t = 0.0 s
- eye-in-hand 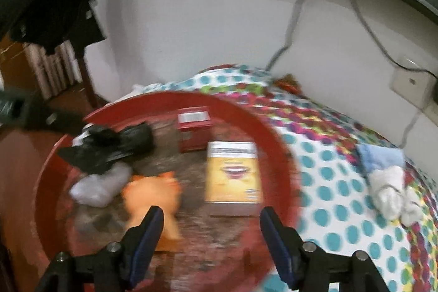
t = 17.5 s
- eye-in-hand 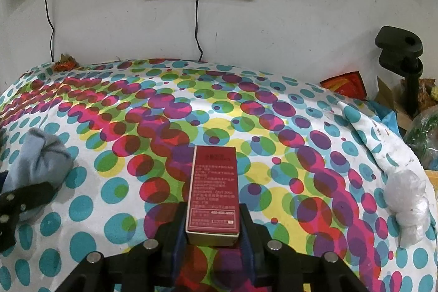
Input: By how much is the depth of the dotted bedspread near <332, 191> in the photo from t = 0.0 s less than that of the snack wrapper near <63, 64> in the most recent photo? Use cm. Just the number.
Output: 7.7
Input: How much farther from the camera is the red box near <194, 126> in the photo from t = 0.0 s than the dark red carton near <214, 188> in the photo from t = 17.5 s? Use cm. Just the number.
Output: 12.3
